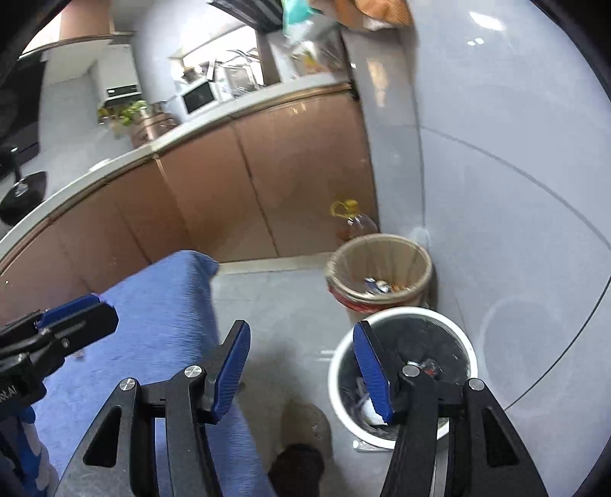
Estimate the distance from the camera to the black liner at [415, 336].
[A] 0.41 m
[B] 0.78 m
[C] 1.51 m
A
Please report the distance between the lens and the blue-covered table at [153, 329].
[A] 0.31 m
[B] 0.14 m
[C] 0.07 m
A
Which one is closer to the lens, the oil bottle at [353, 222] or the surface at [277, 310], in this image?
[A] the surface at [277, 310]
[B] the oil bottle at [353, 222]
B
